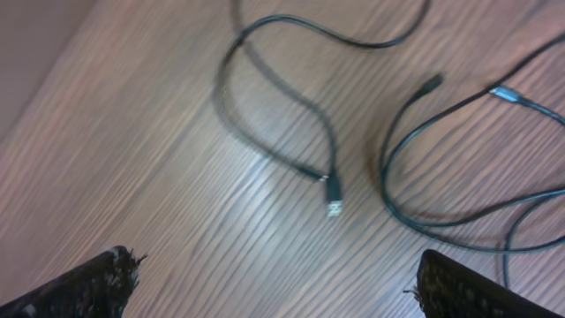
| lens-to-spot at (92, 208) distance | 325 mm |
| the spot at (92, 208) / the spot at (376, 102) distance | 334 mm |
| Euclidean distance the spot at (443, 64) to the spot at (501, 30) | 62 mm |
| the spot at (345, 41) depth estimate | 290 mm |
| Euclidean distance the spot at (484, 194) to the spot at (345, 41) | 207 mm |
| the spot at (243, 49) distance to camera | 302 mm |
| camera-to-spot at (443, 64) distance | 282 mm |
